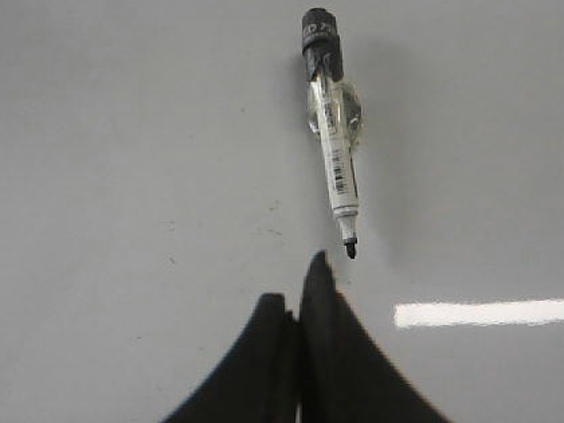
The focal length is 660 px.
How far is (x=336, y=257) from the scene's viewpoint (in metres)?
0.351

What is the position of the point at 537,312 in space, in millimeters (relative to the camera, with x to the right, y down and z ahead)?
(129, 51, 333)

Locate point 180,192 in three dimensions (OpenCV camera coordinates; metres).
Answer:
(-0.056, -0.011, 0.370)

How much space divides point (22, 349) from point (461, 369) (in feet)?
0.750

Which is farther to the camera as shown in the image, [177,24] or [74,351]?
[177,24]

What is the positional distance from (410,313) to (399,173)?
75 millimetres

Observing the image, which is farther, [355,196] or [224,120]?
[224,120]

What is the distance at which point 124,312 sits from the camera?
1.176 ft

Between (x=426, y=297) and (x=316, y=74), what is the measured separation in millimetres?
131

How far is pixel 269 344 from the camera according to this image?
0.093 meters

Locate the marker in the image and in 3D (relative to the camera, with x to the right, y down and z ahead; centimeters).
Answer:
(333, 138), at (2.7, -3.8, 34.4)

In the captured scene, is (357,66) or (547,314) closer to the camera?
(547,314)

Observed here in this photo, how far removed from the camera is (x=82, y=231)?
37.2cm

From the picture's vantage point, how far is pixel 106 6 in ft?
1.324

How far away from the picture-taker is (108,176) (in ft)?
1.239

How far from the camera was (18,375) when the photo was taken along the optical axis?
1.173 ft

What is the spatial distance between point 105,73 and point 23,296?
0.442 feet

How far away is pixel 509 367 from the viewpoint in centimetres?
32.8
